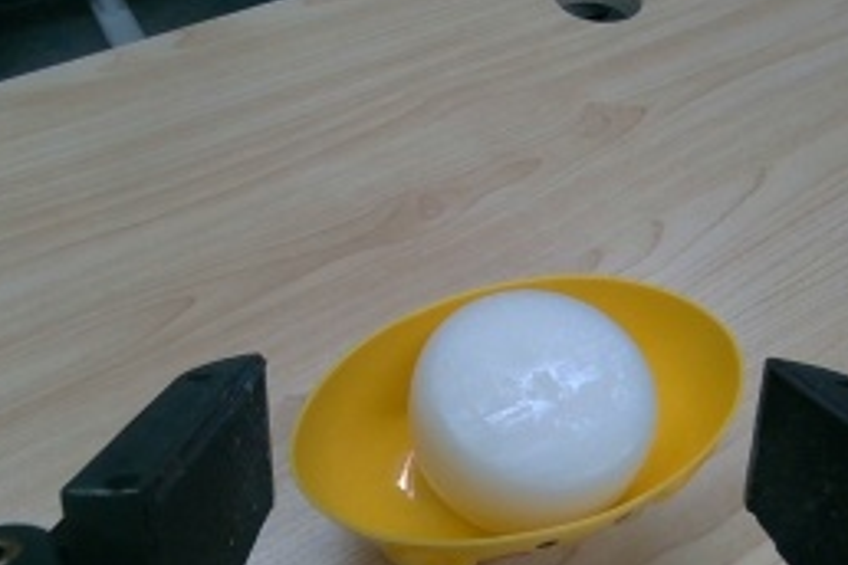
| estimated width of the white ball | 6.2 cm |
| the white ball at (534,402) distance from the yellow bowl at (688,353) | 6.1 cm |
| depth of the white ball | 17.9 cm |
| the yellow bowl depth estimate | 21.1 cm |
